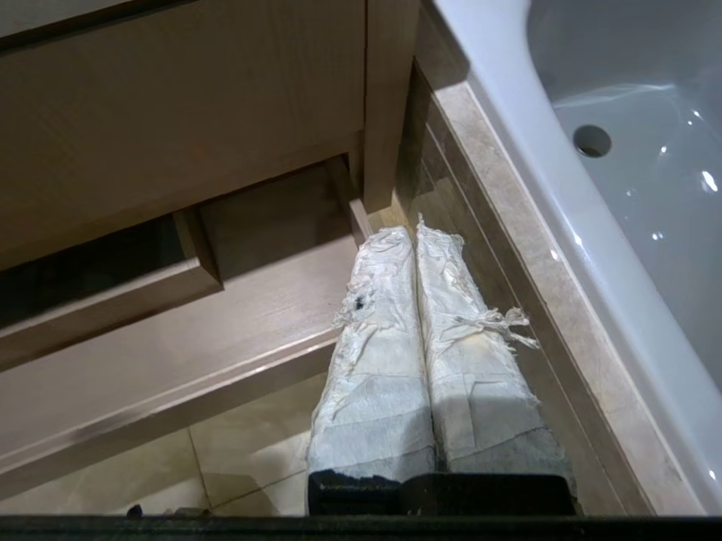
Given the bathtub at (x=675, y=225) and the surface at (x=635, y=270), return the one closer to the camera.
the surface at (x=635, y=270)

Which object lies further away from the lens, the surface at (x=592, y=468) or the surface at (x=262, y=322)?
the surface at (x=262, y=322)

depth of the surface at (x=357, y=153)
[inches]
about 29.8 inches

Quick one: depth of the surface at (x=239, y=229), in inches?
about 34.9 inches

The surface at (x=270, y=330) is how far from the camera, in inches?
about 32.8 inches

Work out how far the surface at (x=140, y=351) is from the camera's viewpoint. [inches]
about 32.2 inches

